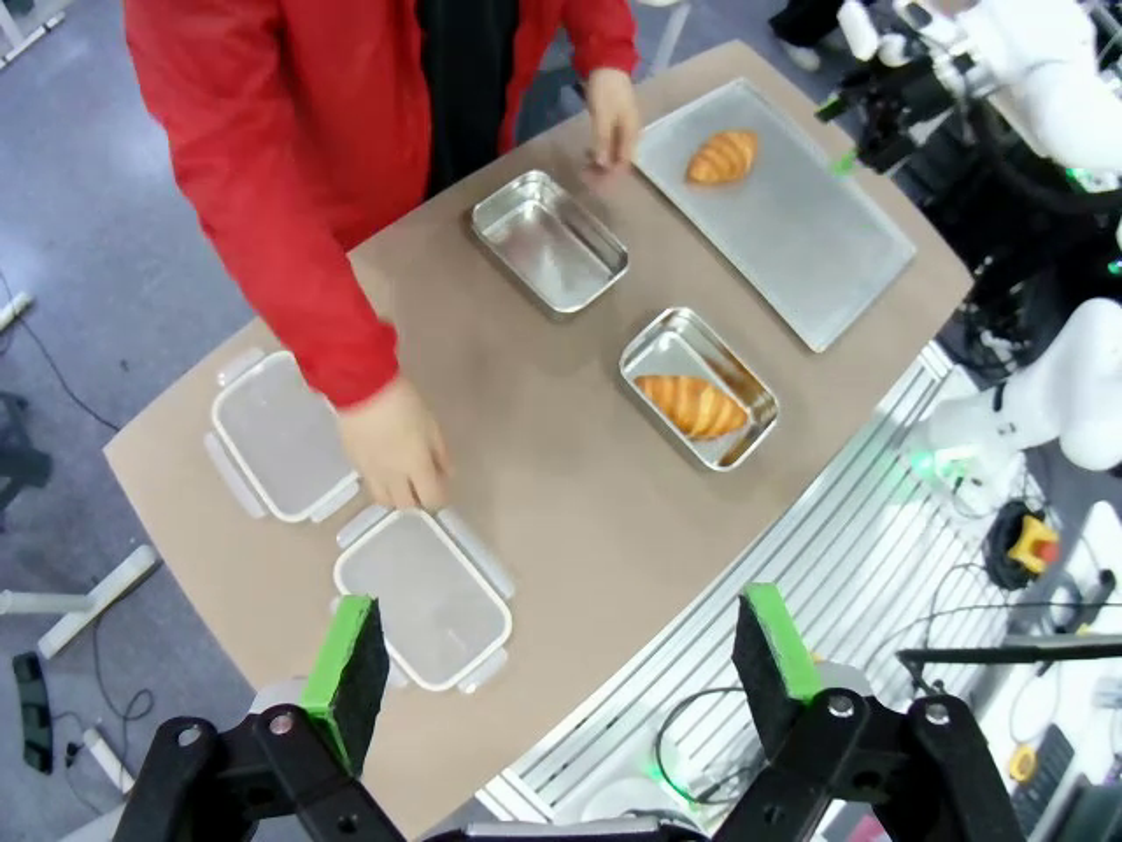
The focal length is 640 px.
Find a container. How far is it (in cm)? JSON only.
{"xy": [547, 241], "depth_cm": 79.5}
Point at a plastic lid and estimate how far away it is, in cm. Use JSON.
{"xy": [446, 621], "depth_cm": 66.3}
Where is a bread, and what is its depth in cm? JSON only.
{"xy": [691, 402], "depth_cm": 72.0}
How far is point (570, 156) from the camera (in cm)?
84.0
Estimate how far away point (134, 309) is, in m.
1.561
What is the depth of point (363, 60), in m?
0.526
